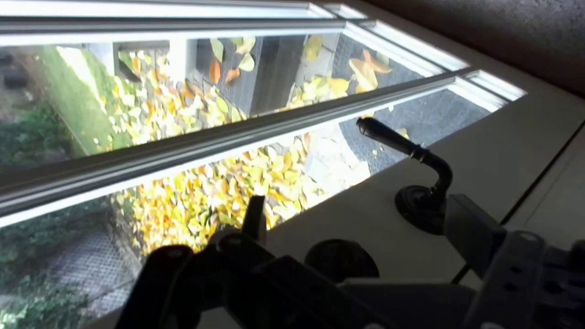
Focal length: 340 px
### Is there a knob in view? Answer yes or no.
yes

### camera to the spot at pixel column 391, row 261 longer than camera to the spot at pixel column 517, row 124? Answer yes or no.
no

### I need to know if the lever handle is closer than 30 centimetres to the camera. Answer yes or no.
no

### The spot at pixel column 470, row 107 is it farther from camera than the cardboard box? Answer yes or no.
cardboard box not found

